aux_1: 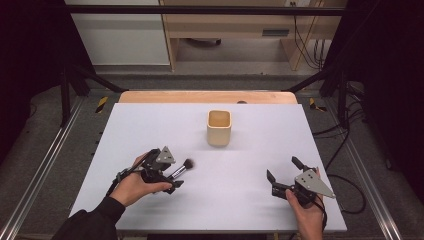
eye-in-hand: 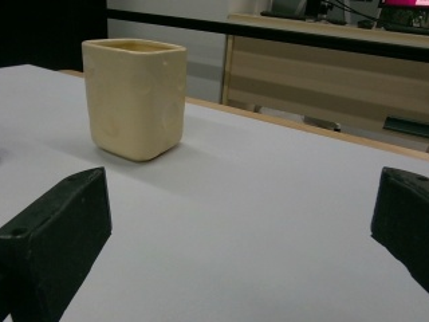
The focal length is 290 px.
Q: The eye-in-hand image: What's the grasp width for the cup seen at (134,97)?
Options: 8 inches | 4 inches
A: 4 inches
